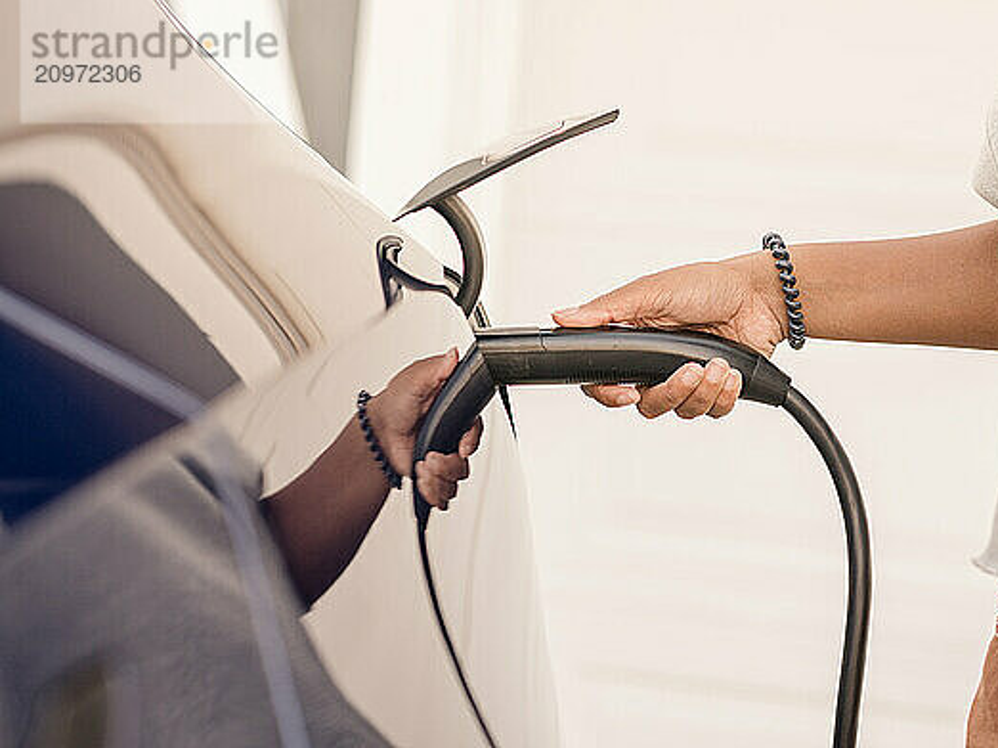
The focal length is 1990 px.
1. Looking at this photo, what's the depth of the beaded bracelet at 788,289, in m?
1.118 metres
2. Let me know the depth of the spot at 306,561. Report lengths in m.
0.630 metres
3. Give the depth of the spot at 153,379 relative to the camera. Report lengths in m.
0.596 metres
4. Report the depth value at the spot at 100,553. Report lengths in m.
0.576 metres
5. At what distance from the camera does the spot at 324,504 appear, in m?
0.644 metres
